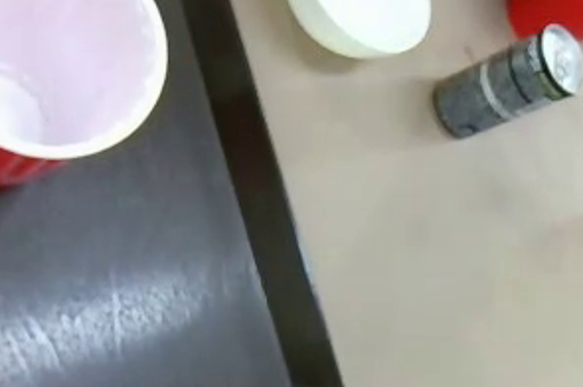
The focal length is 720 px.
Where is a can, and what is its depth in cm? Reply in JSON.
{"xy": [538, 72], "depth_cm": 49.2}
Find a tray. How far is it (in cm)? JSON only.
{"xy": [16, 362], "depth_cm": 33.5}
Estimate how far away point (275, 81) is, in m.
0.482
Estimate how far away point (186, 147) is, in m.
0.433
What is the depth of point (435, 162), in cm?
56.4
